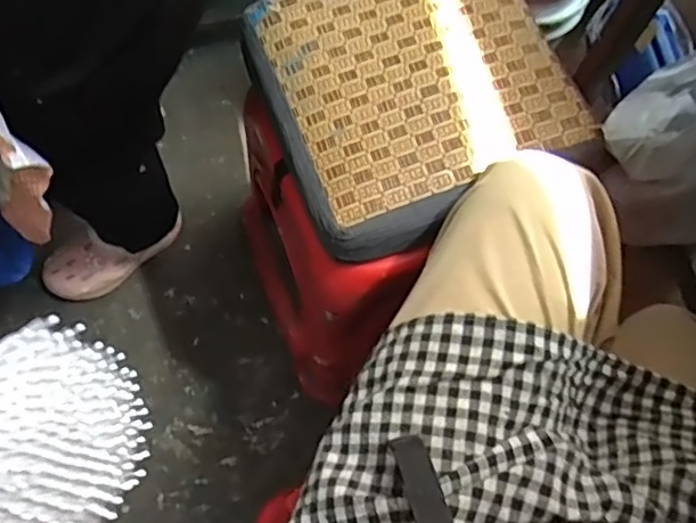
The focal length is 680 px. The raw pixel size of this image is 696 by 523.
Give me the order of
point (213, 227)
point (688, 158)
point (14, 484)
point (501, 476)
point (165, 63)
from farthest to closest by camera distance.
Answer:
1. point (213, 227)
2. point (688, 158)
3. point (165, 63)
4. point (501, 476)
5. point (14, 484)

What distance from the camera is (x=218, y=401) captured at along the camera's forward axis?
1117 mm

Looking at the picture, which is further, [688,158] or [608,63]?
[688,158]

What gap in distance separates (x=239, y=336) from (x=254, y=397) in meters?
0.102

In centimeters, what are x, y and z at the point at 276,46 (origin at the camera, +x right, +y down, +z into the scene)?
(-7.2, -21.6, 67.7)

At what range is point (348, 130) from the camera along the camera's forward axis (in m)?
0.654

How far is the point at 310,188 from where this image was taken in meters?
0.649

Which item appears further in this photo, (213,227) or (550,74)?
(213,227)

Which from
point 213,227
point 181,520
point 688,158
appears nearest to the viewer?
point 688,158

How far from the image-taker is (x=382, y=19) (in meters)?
0.686

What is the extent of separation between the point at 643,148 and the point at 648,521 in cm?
58.2

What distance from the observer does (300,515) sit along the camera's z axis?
0.504m

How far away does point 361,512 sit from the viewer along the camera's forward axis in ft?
1.567

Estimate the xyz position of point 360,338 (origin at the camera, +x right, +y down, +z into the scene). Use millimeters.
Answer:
(14, 90, 803)

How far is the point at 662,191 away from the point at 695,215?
76mm

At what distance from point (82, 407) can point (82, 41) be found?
1.059 ft

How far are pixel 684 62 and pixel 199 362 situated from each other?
2.786 feet

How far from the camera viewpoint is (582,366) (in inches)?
22.39

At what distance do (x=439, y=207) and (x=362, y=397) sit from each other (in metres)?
0.195

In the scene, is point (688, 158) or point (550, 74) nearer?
point (550, 74)

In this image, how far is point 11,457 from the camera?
278 mm

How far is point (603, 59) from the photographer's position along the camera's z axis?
0.851 meters

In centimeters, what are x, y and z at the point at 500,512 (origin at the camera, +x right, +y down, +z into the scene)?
(10.3, 16.9, 47.4)
